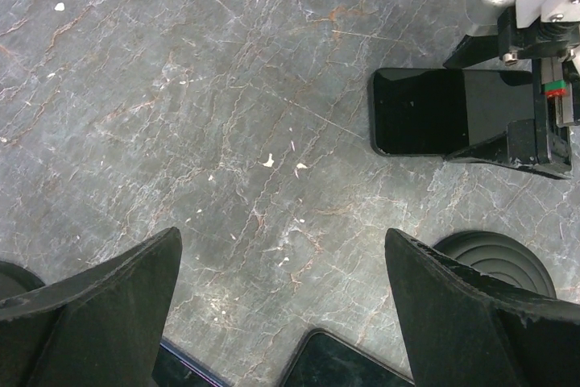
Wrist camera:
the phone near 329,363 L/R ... right
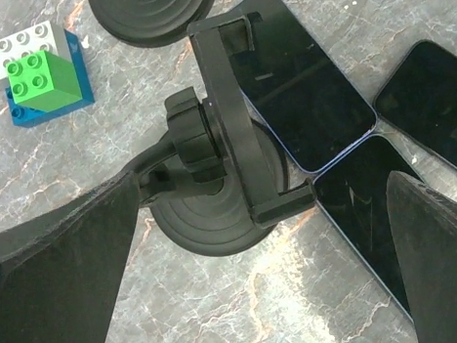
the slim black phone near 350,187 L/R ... right
